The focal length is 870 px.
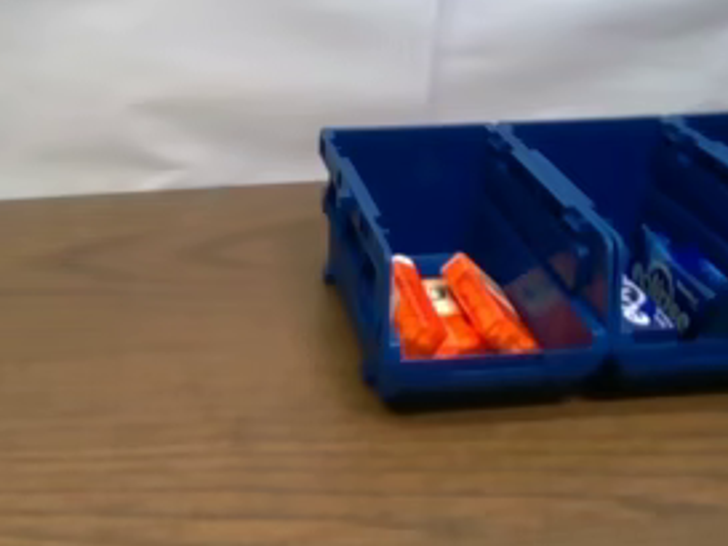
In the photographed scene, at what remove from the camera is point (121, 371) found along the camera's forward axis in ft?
1.352

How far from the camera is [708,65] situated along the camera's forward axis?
0.662m

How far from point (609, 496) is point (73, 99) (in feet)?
1.329

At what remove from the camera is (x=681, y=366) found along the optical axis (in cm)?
40.6

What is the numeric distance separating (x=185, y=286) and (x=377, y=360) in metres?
0.152

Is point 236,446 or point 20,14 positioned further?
point 20,14

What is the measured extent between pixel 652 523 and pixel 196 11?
396 mm

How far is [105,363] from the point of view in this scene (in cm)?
41.8

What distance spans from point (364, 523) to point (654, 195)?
0.285 m

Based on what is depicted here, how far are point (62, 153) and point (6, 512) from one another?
0.315 meters

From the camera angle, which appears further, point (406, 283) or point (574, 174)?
point (574, 174)

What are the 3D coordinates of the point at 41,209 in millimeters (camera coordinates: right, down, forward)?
(-221, -45, 568)

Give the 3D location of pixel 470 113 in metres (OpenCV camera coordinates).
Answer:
(0.070, -0.111, 0.634)

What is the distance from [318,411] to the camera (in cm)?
39.9

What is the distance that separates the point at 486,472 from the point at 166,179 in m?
0.335

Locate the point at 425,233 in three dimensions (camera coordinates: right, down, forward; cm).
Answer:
(3.3, -2.3, 52.1)

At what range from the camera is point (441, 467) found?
1.217 feet

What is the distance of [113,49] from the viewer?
21.64 inches

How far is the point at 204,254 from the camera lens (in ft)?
1.729

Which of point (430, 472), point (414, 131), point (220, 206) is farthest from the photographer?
point (220, 206)

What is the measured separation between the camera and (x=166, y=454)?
1.189ft

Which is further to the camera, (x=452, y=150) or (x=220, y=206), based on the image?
(x=220, y=206)

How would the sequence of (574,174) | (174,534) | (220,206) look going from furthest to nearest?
(220,206) → (574,174) → (174,534)
